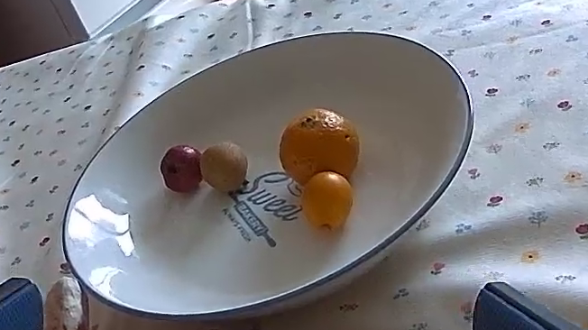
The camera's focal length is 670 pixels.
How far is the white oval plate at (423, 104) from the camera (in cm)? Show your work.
Actual size ≈ 20.3 cm
Edges: (76, 271), (466, 85)
Apparent size = sqrt((466 - 76)^2 + (271 - 85)^2) = 432 px
Distance from the camera = focal length * actual size / apparent size = 670 * 20.3 / 432 = 31.5 cm
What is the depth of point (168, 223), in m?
0.36
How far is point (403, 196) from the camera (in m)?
0.30
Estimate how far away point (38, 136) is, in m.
0.53
